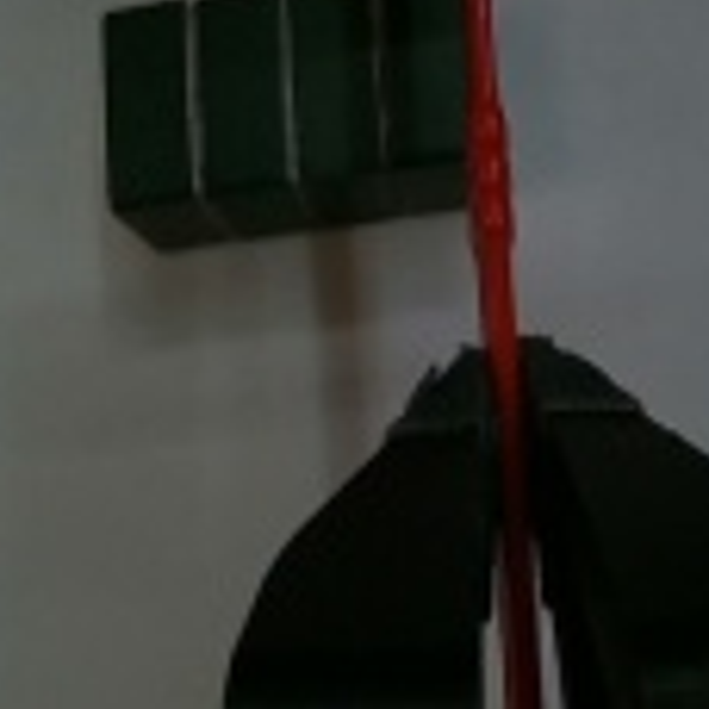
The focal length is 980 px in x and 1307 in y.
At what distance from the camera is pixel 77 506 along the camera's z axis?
9.64 inches

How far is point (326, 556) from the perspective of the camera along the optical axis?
0.088 meters

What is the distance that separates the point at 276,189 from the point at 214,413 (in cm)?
4.9

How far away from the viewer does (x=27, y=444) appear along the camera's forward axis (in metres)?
0.248

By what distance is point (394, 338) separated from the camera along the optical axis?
239 millimetres

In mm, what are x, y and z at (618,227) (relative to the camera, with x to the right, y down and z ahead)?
(65, -24, 234)

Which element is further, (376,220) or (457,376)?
(376,220)

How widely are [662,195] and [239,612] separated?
0.417 ft

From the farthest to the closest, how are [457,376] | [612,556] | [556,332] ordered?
[556,332] → [457,376] → [612,556]

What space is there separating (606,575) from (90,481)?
18.5cm

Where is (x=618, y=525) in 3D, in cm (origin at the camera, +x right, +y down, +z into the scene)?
(2.4, 1.2, 8.6)

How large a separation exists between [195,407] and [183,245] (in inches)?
1.17

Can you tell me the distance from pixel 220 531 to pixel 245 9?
92 mm

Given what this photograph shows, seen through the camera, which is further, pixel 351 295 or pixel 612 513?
pixel 351 295

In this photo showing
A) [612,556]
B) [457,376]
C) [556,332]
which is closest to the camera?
[612,556]

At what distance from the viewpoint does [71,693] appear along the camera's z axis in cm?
24.1

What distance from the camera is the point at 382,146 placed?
0.209 m

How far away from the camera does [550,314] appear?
0.234 meters

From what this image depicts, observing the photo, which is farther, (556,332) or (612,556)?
(556,332)

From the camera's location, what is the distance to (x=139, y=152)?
0.718 feet

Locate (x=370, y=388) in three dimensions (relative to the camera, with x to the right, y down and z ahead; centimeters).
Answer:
(0.4, 0.6, 23.8)

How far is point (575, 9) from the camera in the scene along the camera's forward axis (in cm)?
24.1

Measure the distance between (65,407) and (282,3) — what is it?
0.304 ft
